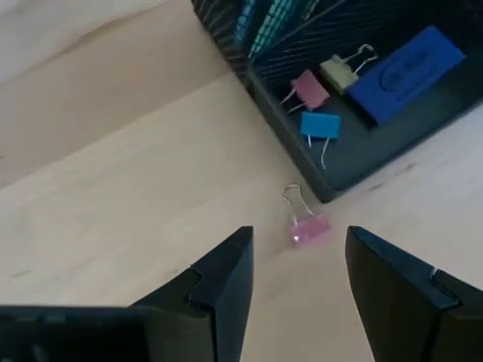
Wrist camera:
Roughly how long would you say the blue block is?
A) 4.7 centimeters B) 2.5 centimeters C) 8.7 centimeters D) 16.3 centimeters
A

Can you tell whether the blue block is broader than 1 centimeter?
A) Yes B) No
A

distance camera the pink binder clip
A) 29.3 centimeters B) 13.9 centimeters
B

